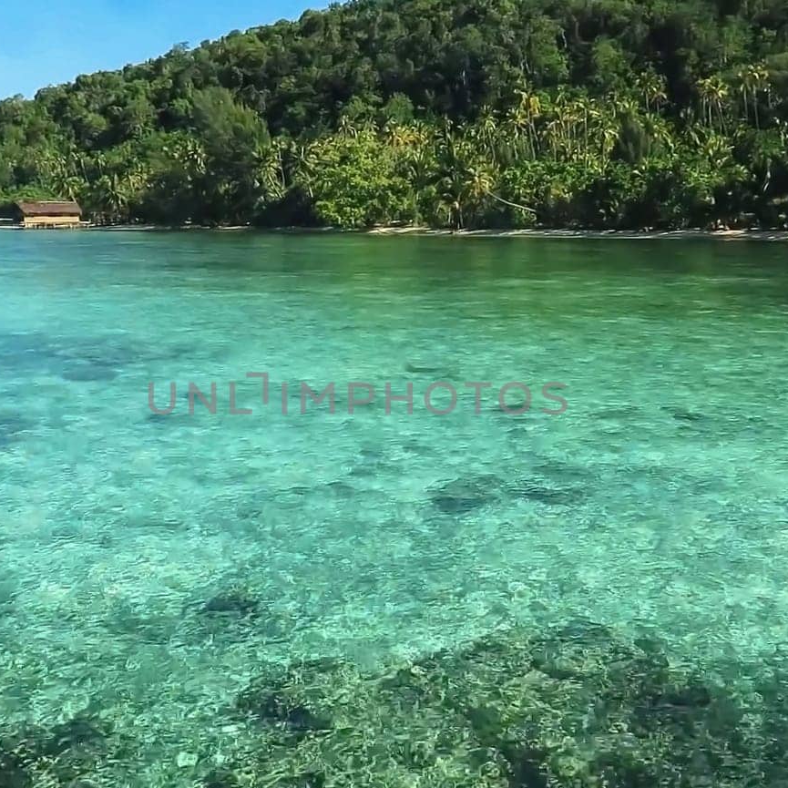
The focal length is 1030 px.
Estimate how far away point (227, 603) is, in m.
6.215
